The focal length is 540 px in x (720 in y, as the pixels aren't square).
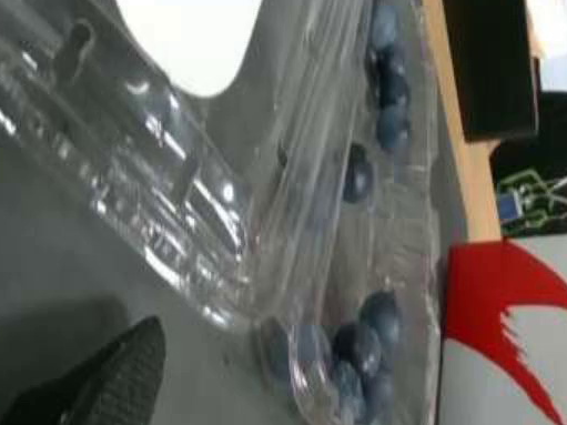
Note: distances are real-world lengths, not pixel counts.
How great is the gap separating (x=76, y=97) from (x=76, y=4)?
15 mm

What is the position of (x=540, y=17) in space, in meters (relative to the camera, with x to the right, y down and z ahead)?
(0.267, -0.152, 0.551)

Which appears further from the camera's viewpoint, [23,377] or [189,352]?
[189,352]

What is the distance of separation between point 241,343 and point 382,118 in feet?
0.435

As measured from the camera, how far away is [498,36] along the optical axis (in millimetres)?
531

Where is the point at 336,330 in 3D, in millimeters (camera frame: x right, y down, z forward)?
(20, 33, 203)

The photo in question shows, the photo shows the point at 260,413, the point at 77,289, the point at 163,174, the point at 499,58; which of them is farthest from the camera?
the point at 499,58

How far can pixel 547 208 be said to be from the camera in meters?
1.874

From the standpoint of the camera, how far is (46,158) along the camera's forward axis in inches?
4.44

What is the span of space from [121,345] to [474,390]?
30.6 cm

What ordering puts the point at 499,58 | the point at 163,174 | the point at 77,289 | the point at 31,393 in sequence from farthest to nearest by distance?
1. the point at 499,58
2. the point at 163,174
3. the point at 77,289
4. the point at 31,393

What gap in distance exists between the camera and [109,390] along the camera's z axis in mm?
94

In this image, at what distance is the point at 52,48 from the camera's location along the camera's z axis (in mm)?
117

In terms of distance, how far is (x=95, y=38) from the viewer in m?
0.127

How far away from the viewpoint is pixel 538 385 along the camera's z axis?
1.082 ft

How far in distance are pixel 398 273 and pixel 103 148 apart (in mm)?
147

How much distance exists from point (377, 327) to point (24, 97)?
0.139 m

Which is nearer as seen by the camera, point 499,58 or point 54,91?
point 54,91

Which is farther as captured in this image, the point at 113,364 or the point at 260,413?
the point at 260,413

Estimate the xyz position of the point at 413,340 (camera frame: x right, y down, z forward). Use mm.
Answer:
(55, 41, 224)

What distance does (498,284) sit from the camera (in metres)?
0.387

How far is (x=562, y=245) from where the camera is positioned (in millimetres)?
387

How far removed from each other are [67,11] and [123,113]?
0.019 meters
